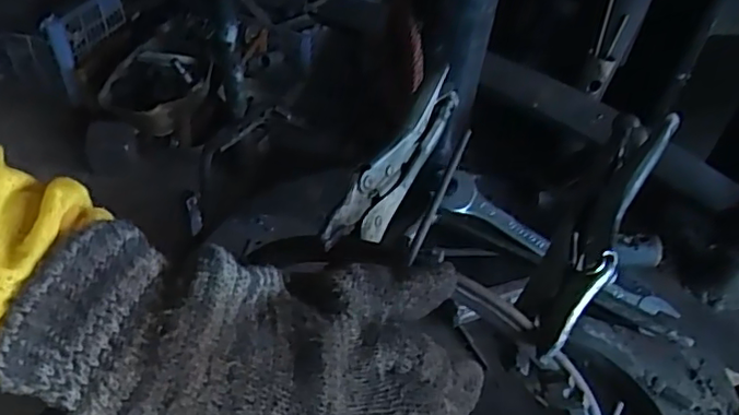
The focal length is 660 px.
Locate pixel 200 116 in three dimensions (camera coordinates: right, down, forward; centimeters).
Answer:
(-40.6, -21.9, 158.9)

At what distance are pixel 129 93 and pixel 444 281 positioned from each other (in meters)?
1.510

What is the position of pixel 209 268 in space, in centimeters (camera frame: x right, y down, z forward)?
(-6.0, 2.3, 24.8)

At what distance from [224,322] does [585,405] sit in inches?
8.10

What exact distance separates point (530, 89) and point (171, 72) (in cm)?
123.2

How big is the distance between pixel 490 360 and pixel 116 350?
28.5 centimetres

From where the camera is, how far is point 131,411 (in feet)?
0.732

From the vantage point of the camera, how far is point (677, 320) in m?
0.502

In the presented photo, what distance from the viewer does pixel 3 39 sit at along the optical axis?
1679mm

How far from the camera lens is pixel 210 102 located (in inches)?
61.92

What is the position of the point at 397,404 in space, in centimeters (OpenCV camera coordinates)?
(1.1, 7.7, 25.7)

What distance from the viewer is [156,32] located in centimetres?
173.4

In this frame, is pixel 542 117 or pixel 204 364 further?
pixel 542 117

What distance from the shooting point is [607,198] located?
1.319 feet

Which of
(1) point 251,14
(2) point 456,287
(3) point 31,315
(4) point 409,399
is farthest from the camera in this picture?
(1) point 251,14

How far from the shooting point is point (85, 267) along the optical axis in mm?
231

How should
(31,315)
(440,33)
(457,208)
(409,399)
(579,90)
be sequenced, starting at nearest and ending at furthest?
(31,315) → (409,399) → (440,33) → (457,208) → (579,90)

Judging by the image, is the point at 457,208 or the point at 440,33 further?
the point at 457,208

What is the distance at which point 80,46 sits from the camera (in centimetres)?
168.8

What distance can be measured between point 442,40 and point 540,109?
0.449 ft

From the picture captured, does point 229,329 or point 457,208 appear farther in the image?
point 457,208

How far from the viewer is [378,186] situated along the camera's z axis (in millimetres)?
389

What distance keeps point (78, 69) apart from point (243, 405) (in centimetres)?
164.9
